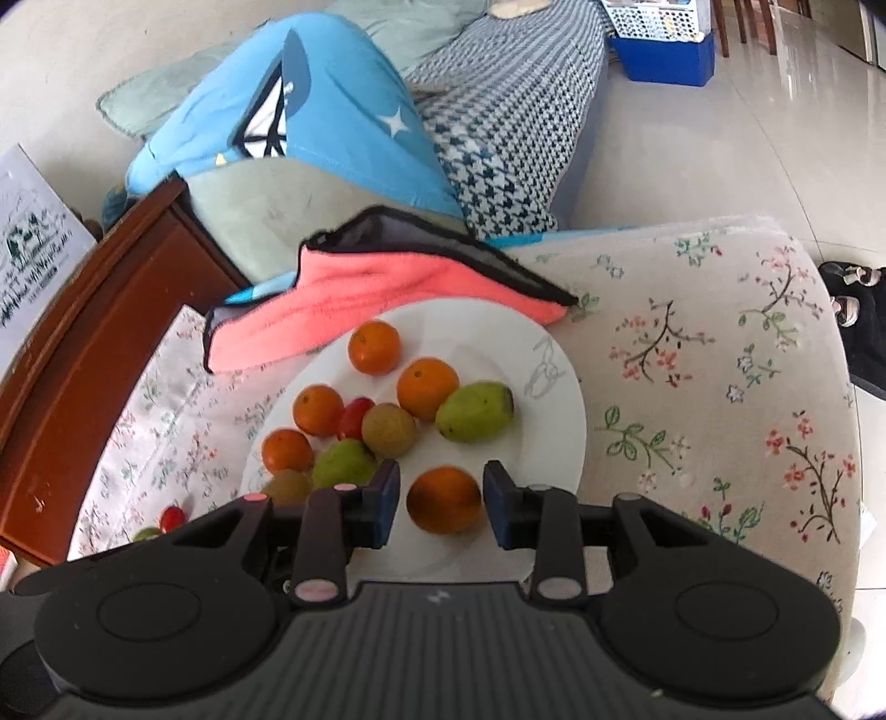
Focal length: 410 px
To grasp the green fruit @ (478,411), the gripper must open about 2.6 cm.
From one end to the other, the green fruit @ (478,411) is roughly 3.8 cm.
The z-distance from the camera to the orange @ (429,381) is 20.8 cm.
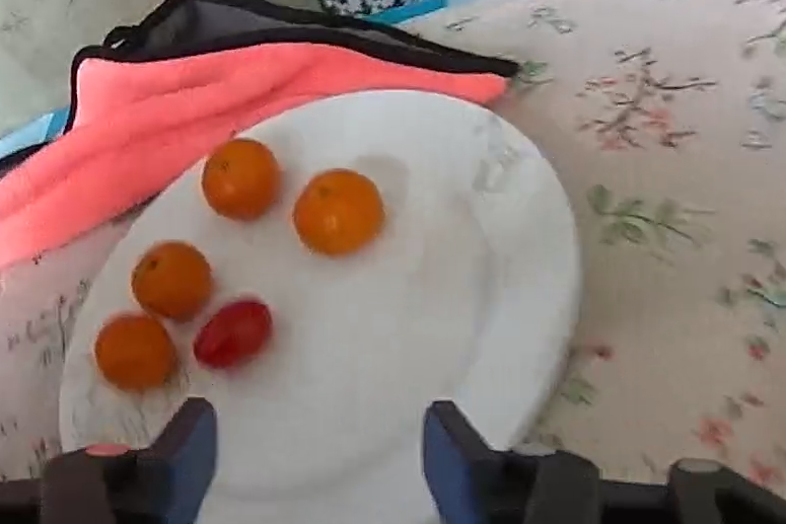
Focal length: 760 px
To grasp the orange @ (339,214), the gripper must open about 3.3 cm.
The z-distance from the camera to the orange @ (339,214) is 27.1 cm.
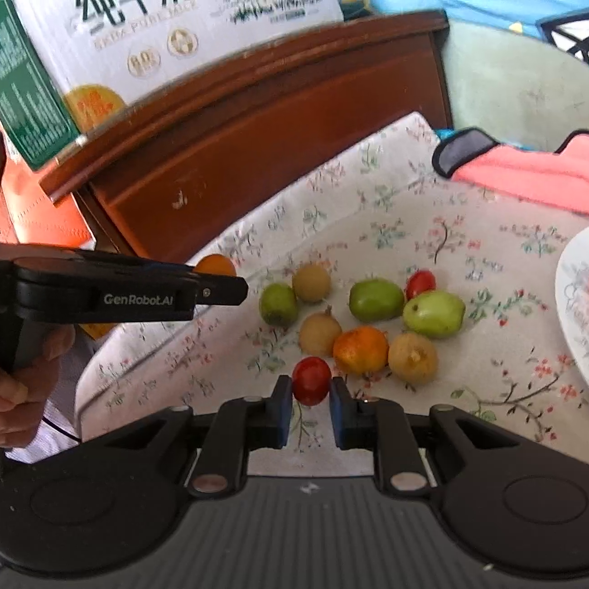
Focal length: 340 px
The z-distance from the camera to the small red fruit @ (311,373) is 13.6 cm.
